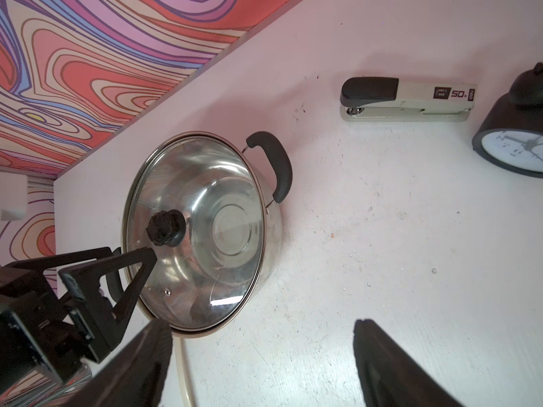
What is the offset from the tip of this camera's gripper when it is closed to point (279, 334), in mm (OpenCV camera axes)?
(14, 144, 269)

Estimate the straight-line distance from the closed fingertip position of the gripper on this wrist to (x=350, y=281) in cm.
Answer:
26.7

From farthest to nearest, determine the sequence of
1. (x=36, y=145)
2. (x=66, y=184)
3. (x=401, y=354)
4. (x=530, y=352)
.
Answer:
1. (x=66, y=184)
2. (x=36, y=145)
3. (x=530, y=352)
4. (x=401, y=354)

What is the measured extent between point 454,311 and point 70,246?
87.6 cm

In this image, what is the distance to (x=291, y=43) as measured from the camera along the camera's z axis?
1.362ft

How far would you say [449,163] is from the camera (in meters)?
0.30

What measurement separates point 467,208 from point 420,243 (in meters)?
0.07

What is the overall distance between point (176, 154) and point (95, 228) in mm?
423

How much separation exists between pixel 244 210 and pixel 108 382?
0.35m

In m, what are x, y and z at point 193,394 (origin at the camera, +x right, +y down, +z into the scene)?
(-0.145, 0.330, 0.418)

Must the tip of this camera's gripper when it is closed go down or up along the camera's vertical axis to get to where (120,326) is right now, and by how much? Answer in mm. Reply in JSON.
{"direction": "down", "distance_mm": 49}

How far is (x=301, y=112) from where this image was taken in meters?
0.39

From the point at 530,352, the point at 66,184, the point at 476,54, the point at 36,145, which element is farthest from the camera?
the point at 66,184

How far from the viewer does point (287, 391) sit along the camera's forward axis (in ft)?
1.15

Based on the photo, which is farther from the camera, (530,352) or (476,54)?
(476,54)

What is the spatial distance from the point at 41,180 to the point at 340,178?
0.93 metres

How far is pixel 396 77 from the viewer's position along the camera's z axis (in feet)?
1.10

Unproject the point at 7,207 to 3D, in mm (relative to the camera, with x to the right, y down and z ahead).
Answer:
(-190, 3, 159)

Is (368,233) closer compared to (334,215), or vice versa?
(368,233)

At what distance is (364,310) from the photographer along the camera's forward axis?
319mm

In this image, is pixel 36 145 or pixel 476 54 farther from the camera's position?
pixel 36 145

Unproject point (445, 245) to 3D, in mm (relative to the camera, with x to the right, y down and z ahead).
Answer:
(217, 49, 290)

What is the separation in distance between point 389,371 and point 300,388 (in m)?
0.34

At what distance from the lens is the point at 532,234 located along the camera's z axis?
0.26 m

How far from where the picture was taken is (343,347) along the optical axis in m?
0.33

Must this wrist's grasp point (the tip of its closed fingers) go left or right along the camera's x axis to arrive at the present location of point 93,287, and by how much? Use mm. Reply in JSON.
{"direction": "left", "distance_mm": 140}

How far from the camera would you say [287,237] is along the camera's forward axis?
0.38 metres
